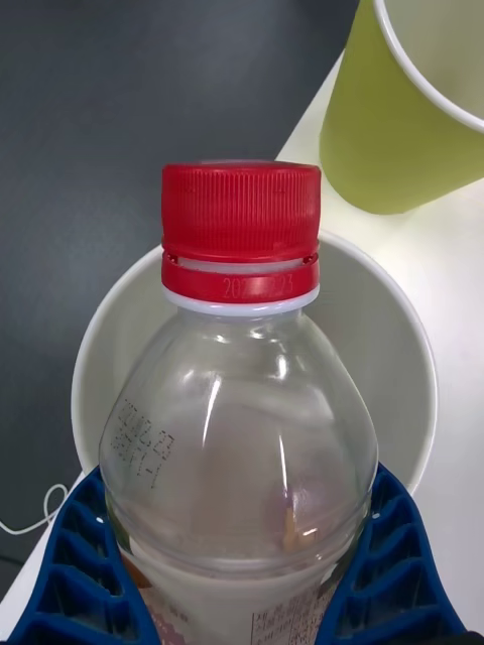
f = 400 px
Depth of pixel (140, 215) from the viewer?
About 46.8in.
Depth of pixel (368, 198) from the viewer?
About 16.7in.
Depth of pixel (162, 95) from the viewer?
About 46.8in.
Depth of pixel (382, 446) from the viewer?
About 10.1in.
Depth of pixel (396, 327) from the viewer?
About 9.6in.
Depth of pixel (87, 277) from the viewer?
About 46.9in.
